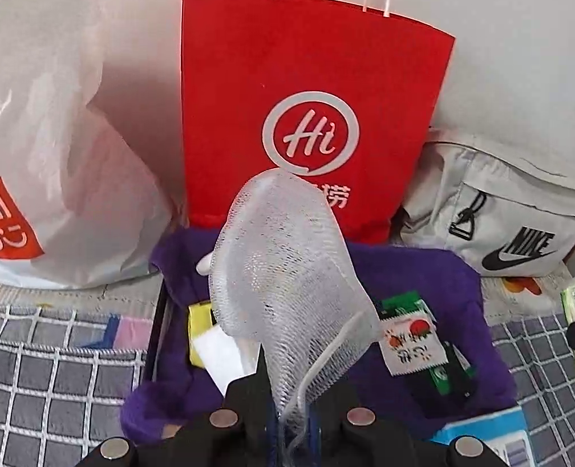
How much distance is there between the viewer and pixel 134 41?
0.315 metres

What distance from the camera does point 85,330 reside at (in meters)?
0.288

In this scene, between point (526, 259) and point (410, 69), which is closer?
point (410, 69)

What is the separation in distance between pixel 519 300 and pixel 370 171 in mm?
301

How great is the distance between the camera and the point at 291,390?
0.320ft

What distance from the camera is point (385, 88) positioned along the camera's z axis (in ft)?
0.896

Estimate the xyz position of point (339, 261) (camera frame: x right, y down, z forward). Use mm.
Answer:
(17, 9, 115)

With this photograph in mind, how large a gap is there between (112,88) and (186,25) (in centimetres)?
17.1

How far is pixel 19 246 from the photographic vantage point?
0.235 meters

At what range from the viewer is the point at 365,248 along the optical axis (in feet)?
1.254

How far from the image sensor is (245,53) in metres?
0.247

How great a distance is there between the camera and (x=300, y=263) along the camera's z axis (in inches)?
4.39

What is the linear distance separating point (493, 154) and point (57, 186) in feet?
1.368

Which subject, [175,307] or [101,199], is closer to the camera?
[101,199]

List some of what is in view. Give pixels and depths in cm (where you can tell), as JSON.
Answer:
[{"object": "red paper bag", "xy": [311, 116], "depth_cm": 28.7}, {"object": "white mesh pouch", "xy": [288, 275]}, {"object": "purple cloth", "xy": [437, 281], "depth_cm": 38.2}, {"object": "white Miniso plastic bag", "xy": [26, 133], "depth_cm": 18.1}, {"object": "checked bedspread", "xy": [26, 401], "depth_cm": 22.3}]

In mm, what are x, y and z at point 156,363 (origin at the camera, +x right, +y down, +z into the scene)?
(-110, 107, 264)

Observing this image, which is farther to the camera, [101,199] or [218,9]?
[101,199]

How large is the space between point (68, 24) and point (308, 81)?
18.7cm
